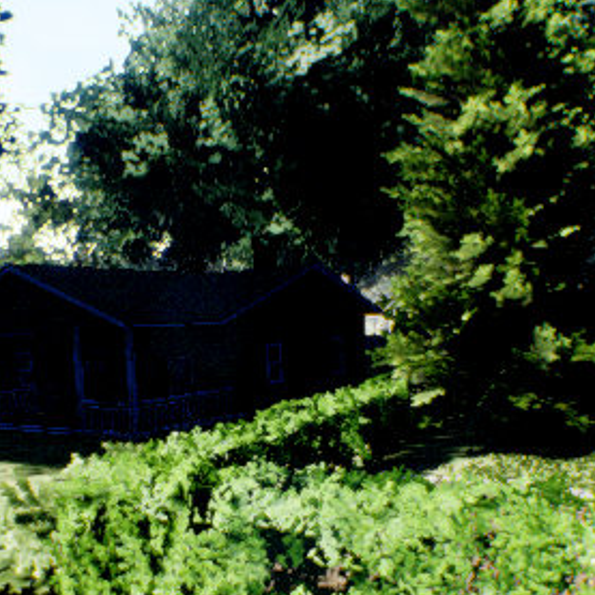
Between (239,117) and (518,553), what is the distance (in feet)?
92.9

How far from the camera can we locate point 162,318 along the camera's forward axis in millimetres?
21457

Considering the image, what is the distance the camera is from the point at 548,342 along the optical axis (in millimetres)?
14950

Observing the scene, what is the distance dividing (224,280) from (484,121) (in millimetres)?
15365

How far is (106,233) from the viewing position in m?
46.3

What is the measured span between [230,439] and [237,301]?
52.9 feet

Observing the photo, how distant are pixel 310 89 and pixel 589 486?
22451 millimetres

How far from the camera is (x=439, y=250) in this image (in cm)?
1694

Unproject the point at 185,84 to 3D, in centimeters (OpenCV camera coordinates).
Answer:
(-574, -1019, 3596)

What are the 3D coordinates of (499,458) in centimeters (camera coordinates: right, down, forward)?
(450, 373, 1559)

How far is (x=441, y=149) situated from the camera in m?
16.6

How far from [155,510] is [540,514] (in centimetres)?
360

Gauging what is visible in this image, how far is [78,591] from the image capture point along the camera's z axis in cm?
738

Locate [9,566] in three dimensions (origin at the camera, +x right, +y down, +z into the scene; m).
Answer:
(-3.64, 3.38, 7.94)

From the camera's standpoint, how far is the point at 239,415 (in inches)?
972

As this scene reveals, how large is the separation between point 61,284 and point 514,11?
1470 cm

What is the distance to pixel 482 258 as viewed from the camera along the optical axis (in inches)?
671

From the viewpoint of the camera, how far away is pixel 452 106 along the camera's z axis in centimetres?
1780
